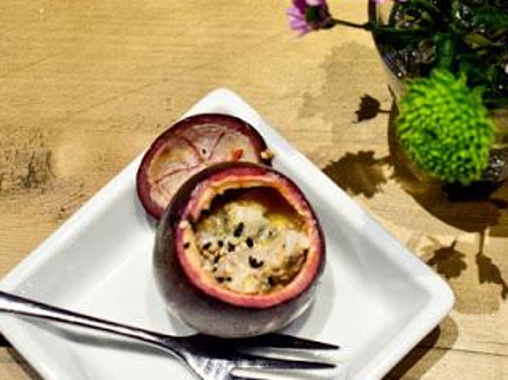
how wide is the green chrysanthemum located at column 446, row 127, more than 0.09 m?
no
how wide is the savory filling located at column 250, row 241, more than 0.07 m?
no
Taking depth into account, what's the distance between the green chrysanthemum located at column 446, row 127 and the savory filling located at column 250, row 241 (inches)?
4.1 in
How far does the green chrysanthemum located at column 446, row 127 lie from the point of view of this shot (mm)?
525 mm
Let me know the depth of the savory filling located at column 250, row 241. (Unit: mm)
593 mm
